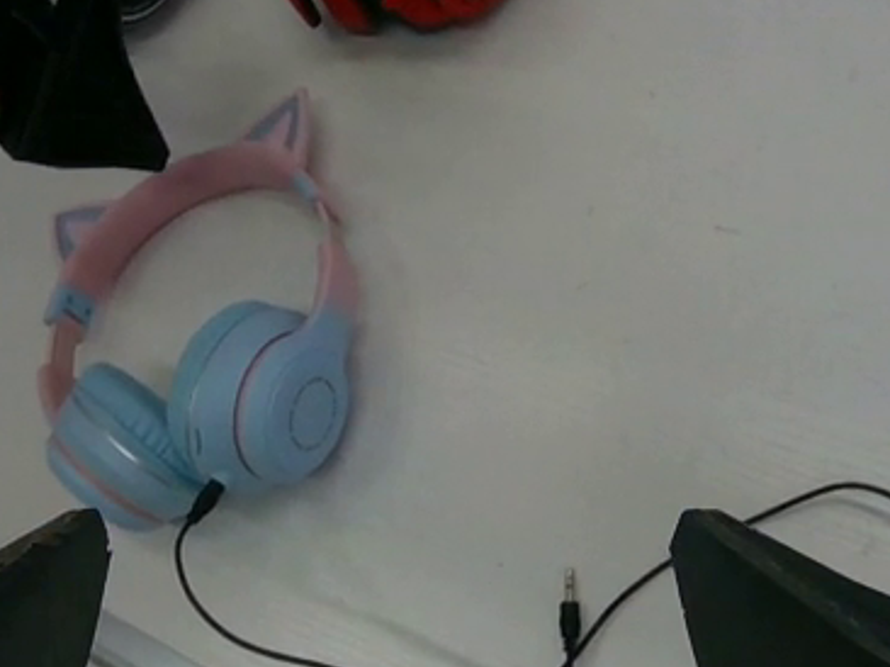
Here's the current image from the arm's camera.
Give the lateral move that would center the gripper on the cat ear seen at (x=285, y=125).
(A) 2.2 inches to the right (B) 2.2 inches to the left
B
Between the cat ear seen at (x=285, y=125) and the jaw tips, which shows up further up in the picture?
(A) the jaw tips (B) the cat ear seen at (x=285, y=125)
B
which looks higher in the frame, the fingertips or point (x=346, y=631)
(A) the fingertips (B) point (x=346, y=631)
A
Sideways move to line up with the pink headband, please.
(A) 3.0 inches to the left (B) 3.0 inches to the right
A
